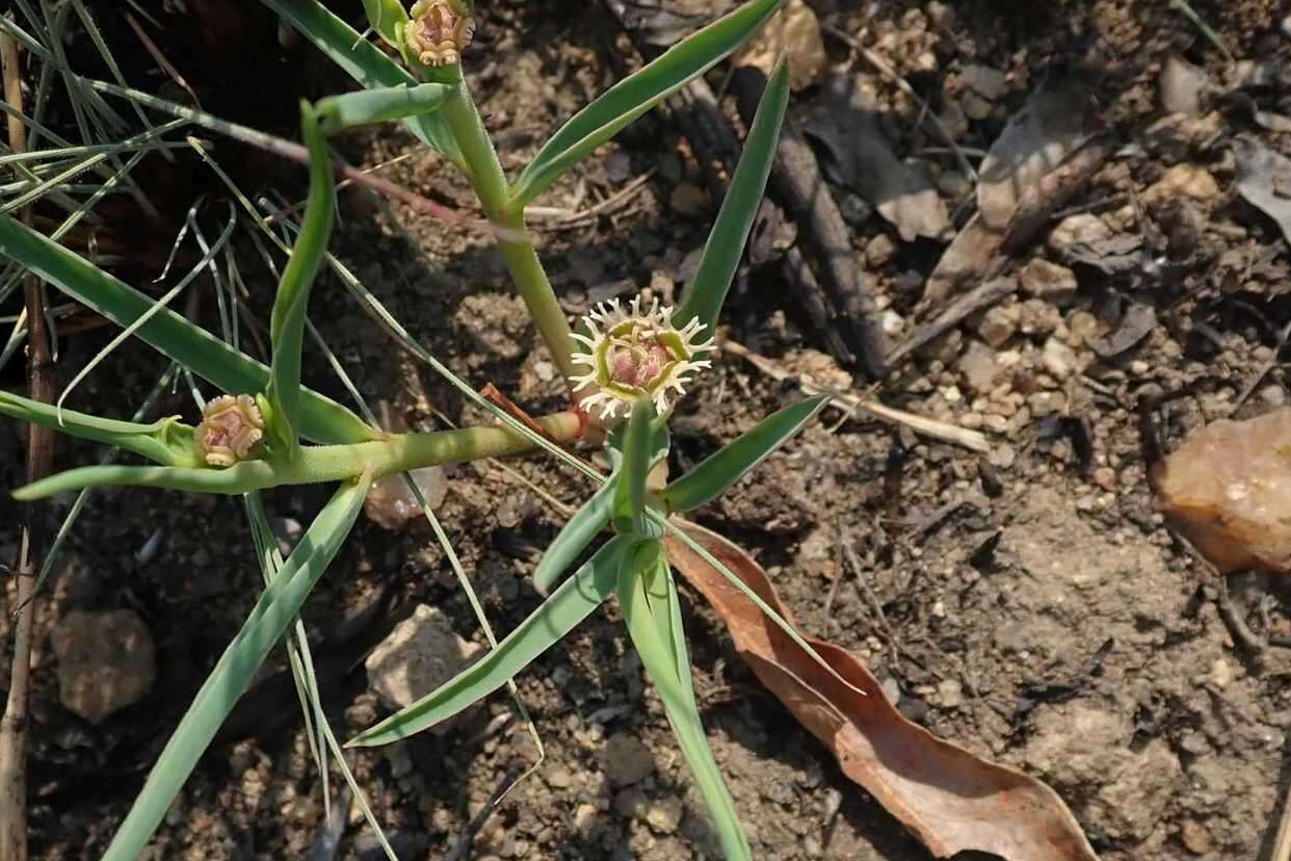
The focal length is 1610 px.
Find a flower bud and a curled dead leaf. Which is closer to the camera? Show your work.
Flower bud: pixel (635, 357), depth ≈ 14.9 cm
Curled dead leaf: pixel (936, 774), depth ≈ 17.8 cm
Compare the depths: 14.9 < 17.8
Closer: flower bud
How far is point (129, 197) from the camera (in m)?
0.176
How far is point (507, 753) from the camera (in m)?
0.186
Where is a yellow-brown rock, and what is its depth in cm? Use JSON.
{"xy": [1289, 501], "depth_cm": 17.6}
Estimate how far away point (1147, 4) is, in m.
0.184
